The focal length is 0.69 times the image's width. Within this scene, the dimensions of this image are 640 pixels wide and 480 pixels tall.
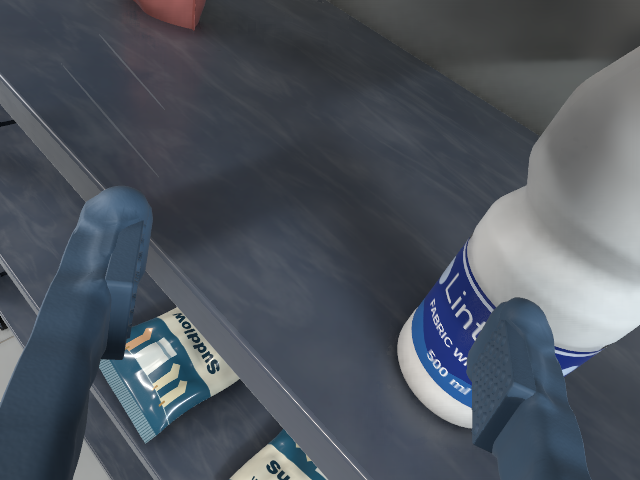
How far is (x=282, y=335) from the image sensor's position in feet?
0.732

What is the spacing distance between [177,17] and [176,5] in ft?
0.035

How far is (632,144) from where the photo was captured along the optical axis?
118mm

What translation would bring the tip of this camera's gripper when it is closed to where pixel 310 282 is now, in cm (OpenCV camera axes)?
(-0.6, 1.1, 11.6)

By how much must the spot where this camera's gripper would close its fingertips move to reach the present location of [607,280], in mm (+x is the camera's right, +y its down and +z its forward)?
(91, 0, 8)

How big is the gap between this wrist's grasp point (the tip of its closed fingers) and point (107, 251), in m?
0.061

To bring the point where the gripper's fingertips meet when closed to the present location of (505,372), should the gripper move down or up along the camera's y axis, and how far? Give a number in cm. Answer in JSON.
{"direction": "down", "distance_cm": 1.9}

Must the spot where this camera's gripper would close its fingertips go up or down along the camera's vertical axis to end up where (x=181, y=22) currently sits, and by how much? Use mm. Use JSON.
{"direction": "up", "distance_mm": 213}

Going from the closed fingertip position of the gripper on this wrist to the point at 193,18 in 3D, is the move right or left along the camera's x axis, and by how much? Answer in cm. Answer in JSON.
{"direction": "left", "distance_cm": 11.6}

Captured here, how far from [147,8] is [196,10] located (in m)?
0.043

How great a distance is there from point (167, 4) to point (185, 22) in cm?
2.0

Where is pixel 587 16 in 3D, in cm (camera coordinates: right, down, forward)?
(24.6, -20.5, 41.2)

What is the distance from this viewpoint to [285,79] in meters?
0.401

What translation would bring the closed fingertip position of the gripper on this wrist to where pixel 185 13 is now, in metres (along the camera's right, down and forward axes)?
(-0.123, -0.219, 0.273)

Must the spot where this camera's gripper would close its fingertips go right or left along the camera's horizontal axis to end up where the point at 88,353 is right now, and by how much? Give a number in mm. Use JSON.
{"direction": "left", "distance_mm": 41}

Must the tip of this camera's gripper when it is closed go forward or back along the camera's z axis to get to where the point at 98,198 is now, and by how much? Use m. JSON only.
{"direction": "back", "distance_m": 0.022}

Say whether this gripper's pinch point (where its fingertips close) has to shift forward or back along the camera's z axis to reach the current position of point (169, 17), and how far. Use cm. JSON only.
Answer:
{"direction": "forward", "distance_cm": 27.5}

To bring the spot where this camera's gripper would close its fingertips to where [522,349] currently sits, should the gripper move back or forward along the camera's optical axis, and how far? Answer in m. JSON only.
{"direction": "back", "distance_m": 0.020}

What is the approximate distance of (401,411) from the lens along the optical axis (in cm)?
21.2

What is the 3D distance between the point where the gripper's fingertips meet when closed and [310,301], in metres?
0.109
